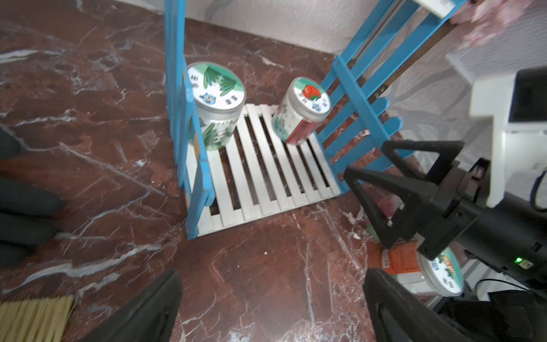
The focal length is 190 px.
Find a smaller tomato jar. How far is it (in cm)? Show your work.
Pixel: (304, 108)
Opposite edges: (281, 101), (320, 123)
Apparent span = sqrt((320 - 281)^2 + (123 - 101)^2) = 45 px
Actual span ≈ 7.8 cm
Depth = focal length * actual span / apparent span = 190 * 7.8 / 45 = 32.9 cm
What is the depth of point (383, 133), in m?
0.300
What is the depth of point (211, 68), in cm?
26.2
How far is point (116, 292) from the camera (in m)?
0.205
